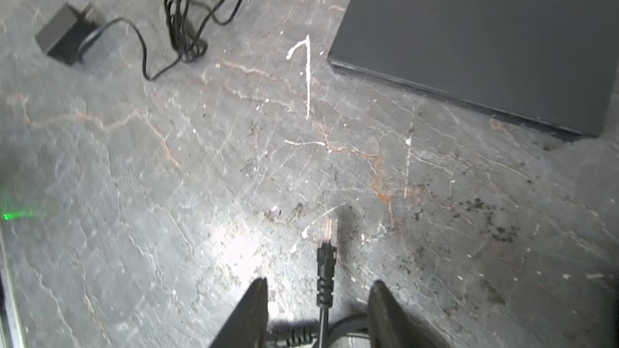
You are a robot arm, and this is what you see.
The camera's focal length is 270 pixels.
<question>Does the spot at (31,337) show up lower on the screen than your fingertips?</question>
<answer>Yes.</answer>
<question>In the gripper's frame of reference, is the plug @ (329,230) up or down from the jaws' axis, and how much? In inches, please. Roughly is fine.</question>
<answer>Down by 2 inches.</answer>
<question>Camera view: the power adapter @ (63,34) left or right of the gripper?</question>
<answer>Left.</answer>
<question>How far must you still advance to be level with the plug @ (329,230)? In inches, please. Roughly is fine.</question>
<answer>~3 inches.</answer>
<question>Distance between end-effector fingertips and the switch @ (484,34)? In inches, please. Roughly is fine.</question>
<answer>~7 inches.</answer>
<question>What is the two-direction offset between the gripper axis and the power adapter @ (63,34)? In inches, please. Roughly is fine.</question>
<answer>Left by 10 inches / up by 2 inches.</answer>
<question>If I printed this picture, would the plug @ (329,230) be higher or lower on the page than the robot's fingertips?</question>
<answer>Higher.</answer>
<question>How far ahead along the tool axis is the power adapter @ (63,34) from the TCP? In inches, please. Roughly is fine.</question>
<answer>~9 inches.</answer>
